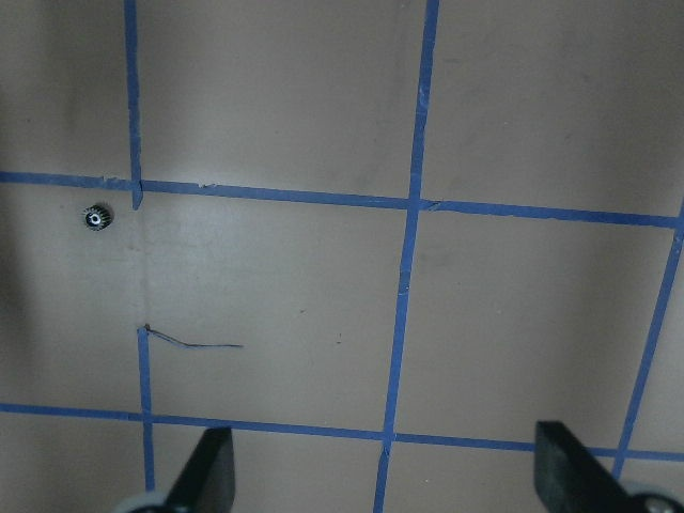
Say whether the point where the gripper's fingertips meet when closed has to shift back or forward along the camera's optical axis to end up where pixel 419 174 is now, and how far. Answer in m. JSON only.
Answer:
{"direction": "forward", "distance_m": 0.272}

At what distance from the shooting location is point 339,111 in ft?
1.38

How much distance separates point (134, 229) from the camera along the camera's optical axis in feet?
1.49

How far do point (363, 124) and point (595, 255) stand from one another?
239mm

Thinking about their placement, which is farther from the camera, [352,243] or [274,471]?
[274,471]

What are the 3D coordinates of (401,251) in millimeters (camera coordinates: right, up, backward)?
(52, 4, -452)

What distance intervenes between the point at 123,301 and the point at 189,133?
0.17 meters

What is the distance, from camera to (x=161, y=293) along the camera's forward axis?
1.542 feet

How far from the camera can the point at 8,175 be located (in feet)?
1.46

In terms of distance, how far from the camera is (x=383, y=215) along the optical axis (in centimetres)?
44.3

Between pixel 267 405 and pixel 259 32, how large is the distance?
0.35 metres

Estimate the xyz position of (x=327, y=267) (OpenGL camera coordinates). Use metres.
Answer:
(-0.015, -0.010, -0.458)

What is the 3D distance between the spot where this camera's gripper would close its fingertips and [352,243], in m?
0.30

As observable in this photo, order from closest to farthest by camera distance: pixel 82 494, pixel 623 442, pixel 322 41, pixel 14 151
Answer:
pixel 322 41 → pixel 14 151 → pixel 623 442 → pixel 82 494

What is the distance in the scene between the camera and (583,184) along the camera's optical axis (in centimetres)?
43.0

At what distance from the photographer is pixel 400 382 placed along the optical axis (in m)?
0.49

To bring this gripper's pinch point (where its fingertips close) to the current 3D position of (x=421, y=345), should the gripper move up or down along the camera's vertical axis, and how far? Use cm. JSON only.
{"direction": "down", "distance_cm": 2.8}

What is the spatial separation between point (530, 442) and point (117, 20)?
0.54 m

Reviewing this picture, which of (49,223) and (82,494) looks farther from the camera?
(82,494)

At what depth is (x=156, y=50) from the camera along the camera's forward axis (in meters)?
0.41

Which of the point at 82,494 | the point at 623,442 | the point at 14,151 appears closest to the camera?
the point at 14,151

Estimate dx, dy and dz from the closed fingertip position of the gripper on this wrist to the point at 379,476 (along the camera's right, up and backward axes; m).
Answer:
(0.026, -0.172, -0.359)

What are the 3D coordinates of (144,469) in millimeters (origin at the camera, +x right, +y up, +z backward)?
(-211, -226, -525)

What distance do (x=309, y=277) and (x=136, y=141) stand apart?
19.3cm

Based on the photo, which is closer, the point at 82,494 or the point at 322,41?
the point at 322,41

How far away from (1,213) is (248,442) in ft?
1.06

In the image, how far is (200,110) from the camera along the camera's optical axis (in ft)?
1.39
